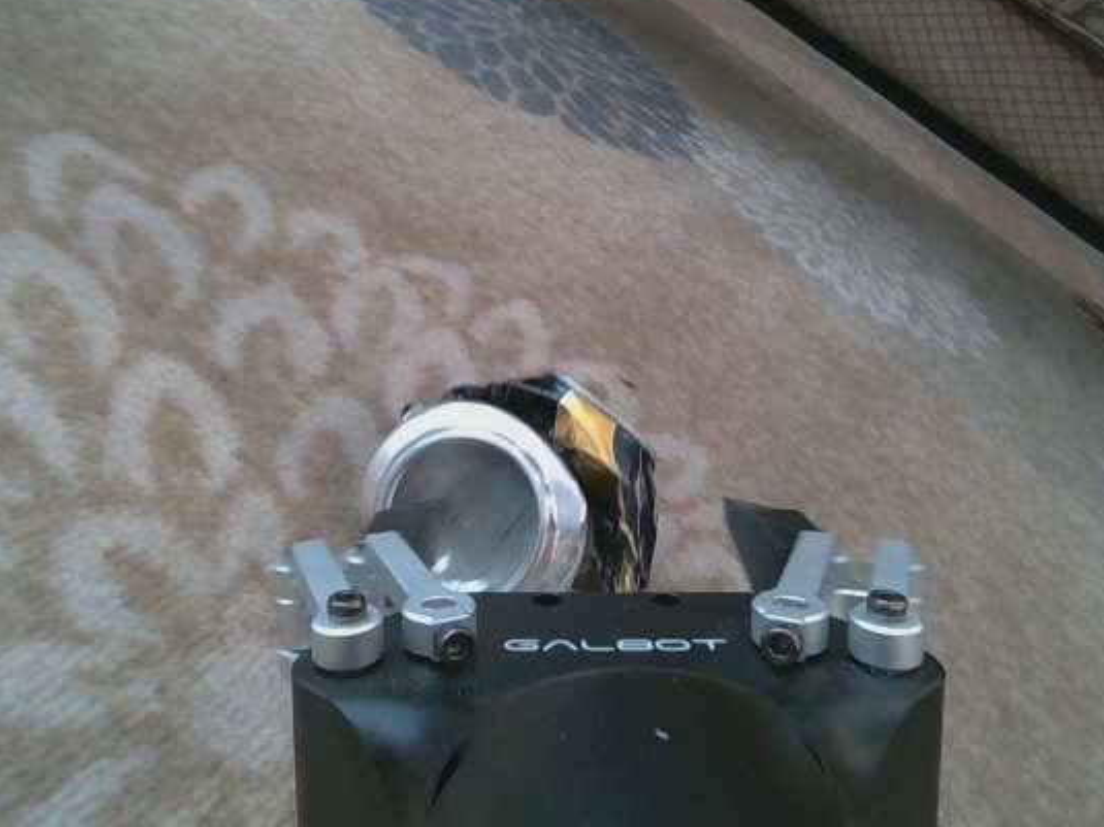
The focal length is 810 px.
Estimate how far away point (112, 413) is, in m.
0.225
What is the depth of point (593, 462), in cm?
24.0
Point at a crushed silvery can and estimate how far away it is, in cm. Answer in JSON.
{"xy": [512, 485], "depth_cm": 22.3}
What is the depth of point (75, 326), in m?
0.241
